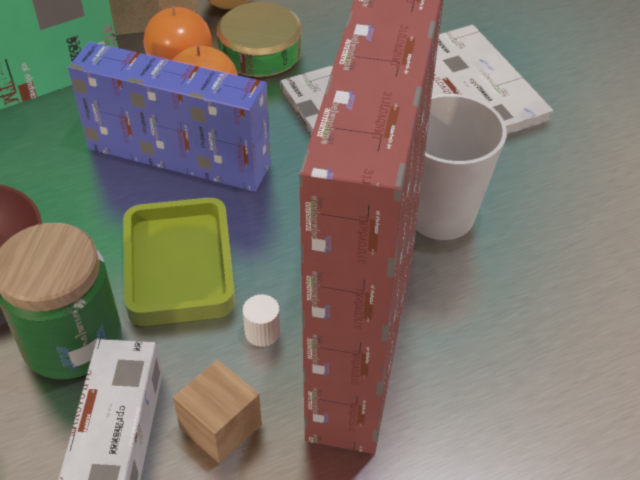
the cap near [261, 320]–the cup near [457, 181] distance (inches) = 7.3
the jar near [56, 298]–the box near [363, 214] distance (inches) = 10.1
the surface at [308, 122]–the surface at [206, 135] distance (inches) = 4.6
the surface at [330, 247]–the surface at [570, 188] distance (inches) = 15.8
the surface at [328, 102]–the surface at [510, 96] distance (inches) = 17.4
